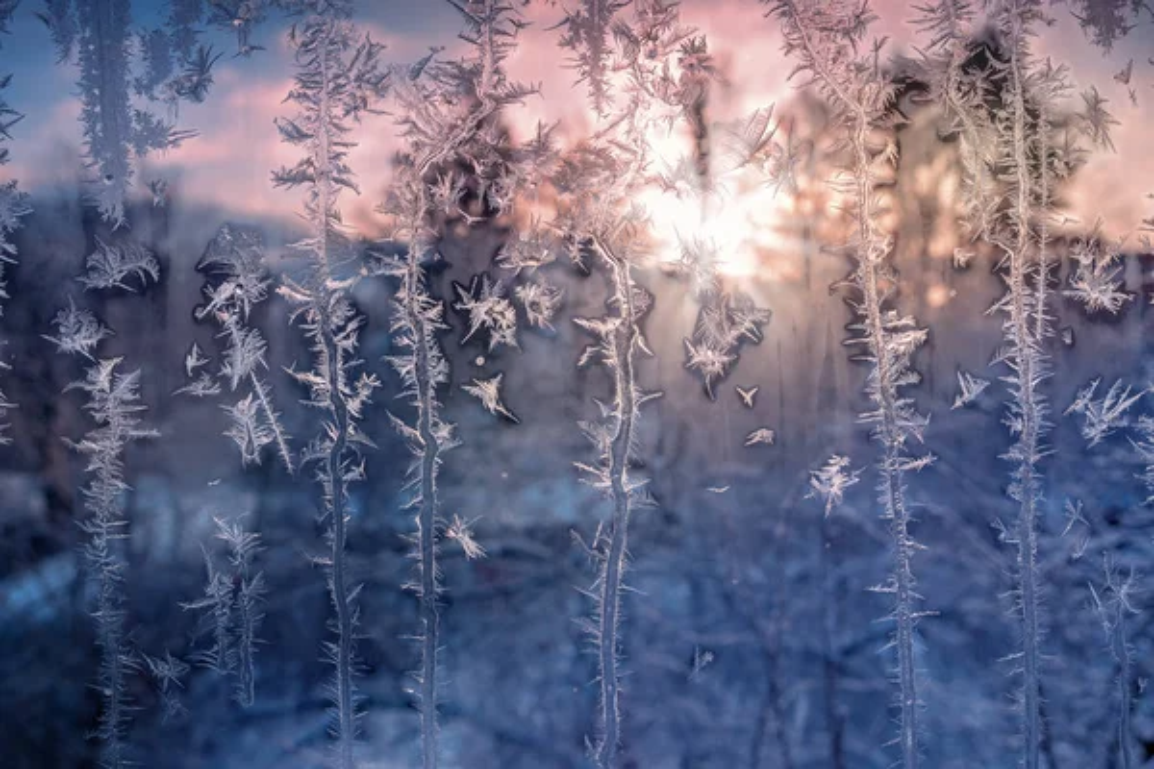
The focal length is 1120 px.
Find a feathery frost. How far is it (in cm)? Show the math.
Pixel: (241, 343)
Edge pixels: (224, 225), (254, 464)
Span in pixels = √((254 - 224)² + (464 - 225)²) = 241 px
True span ≈ 4.1 cm
Depth = focal length · true span / span in pixels = 1120 · 4.1 / 241 = 19.1 cm
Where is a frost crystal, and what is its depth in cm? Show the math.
Pixel: (1097, 273)
Edge pixels: (1095, 223), (1101, 310)
Span in pixels = √((1101 - 1095)² + (310 - 223)²) = 87 px
True span ≈ 1.5 cm
Depth = focal length · true span / span in pixels = 1120 · 1.5 / 87 = 19.3 cm
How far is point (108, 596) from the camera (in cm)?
19.0
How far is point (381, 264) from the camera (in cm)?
18.9
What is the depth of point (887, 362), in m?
0.188
